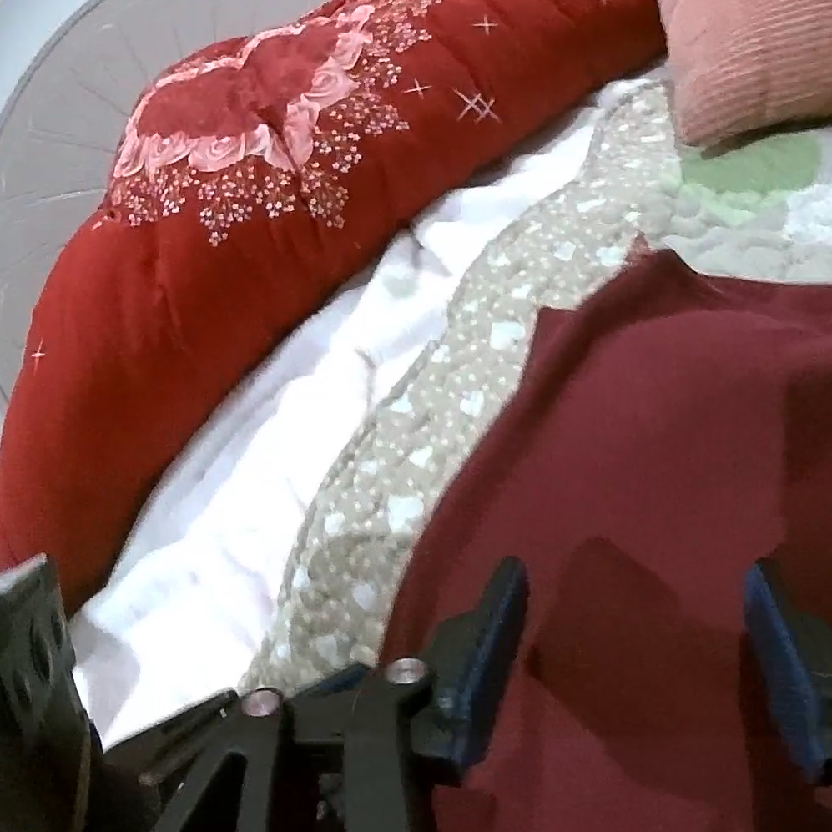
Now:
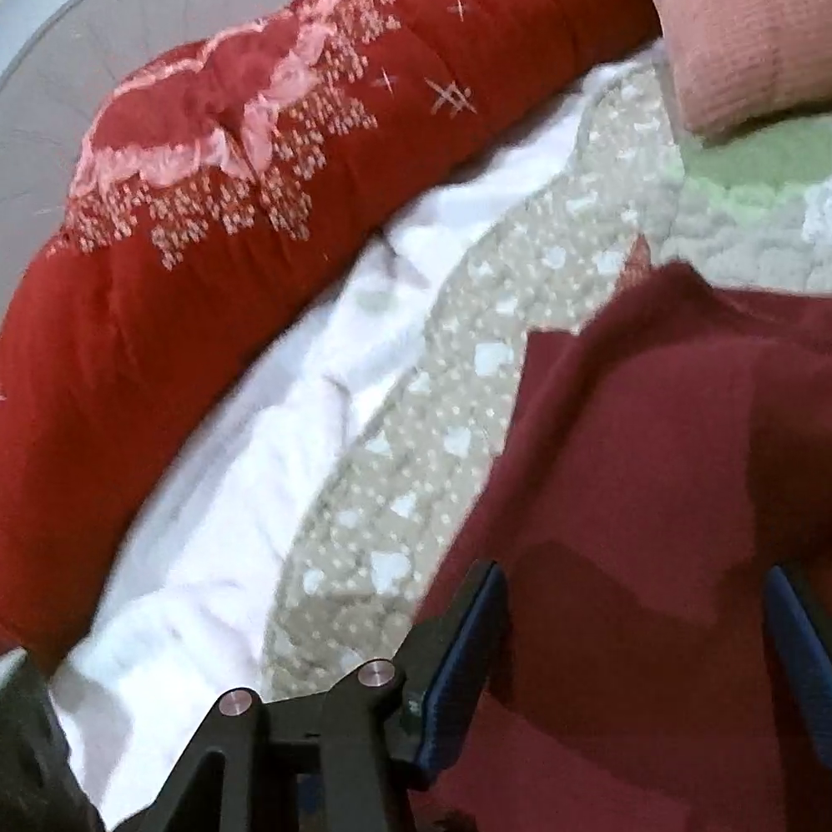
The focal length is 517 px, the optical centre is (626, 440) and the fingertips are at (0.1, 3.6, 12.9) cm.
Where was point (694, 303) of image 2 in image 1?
[678, 285]
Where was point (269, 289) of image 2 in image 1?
[305, 270]
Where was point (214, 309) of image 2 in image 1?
[254, 285]
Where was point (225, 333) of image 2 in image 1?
[262, 308]
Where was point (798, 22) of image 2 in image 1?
[788, 45]
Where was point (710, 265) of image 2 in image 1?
[700, 260]
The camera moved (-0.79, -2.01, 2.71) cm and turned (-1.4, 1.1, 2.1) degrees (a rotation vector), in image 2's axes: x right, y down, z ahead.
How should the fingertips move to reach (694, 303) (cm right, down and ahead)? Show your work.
Match in image 1: (678, 285)
Lens distortion: too large to triangulate
Depth ≈ 15.3 cm
Right of the camera ≈ 2.1 cm
Down from the camera ≈ -4.2 cm
From the fingertips = (right, down, depth) − fingertips = (2.1, -4.2, 15.3) − (0.1, 3.6, 12.9) = (2.0, -7.8, 2.4) cm
Between the fingers? no
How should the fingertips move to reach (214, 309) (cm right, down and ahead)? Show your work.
Match in image 1: (254, 285)
Lens distortion: too large to triangulate
Depth ≈ 21.3 cm
Right of the camera ≈ -23.0 cm
Down from the camera ≈ -7.3 cm
From the fingertips = (right, down, depth) − fingertips = (-23.0, -7.3, 21.3) − (0.1, 3.6, 12.9) = (-23.1, -10.9, 8.4) cm
Between the fingers? no
